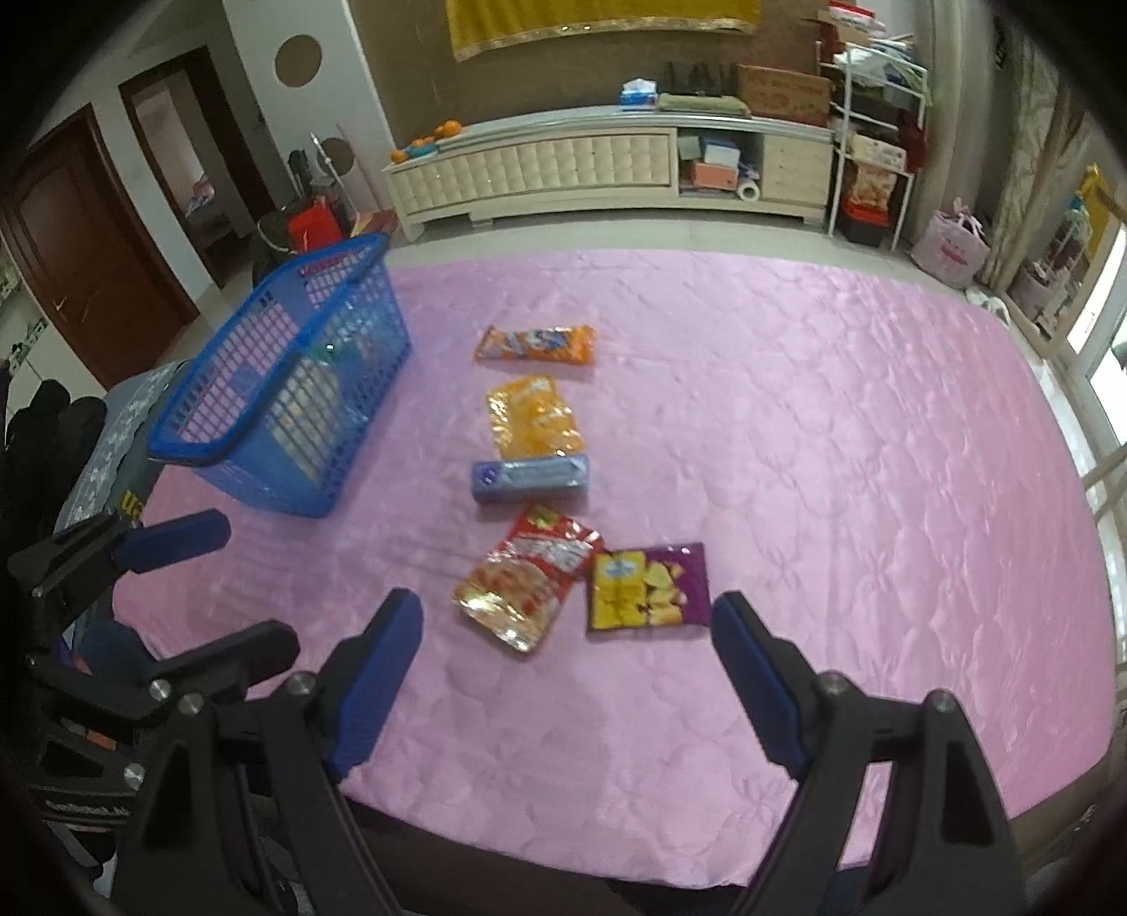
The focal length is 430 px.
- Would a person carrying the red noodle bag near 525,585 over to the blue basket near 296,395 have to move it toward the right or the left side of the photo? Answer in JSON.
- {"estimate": "left"}
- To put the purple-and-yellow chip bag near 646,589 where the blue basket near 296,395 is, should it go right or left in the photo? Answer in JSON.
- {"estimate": "left"}
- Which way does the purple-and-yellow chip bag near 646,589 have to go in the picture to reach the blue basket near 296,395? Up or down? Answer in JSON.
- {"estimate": "up"}
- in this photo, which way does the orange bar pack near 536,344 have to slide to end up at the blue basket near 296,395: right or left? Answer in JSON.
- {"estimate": "left"}
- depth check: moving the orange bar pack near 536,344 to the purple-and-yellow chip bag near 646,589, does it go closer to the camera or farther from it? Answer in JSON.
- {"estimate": "closer"}
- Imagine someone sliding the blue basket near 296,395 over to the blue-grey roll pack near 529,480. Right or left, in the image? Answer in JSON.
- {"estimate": "right"}
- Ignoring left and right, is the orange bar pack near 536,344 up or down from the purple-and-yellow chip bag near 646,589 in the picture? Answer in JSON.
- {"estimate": "up"}
